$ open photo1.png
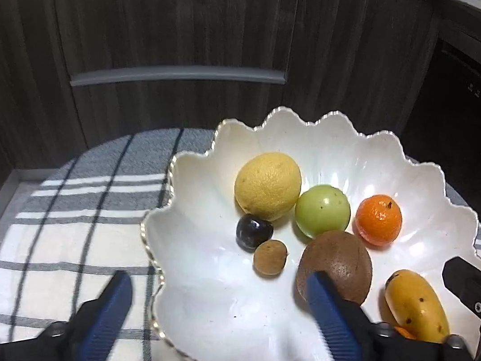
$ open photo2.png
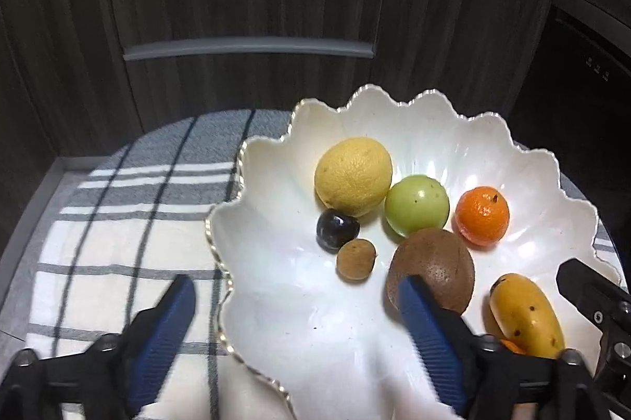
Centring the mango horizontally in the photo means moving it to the left.
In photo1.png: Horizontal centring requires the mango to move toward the left.
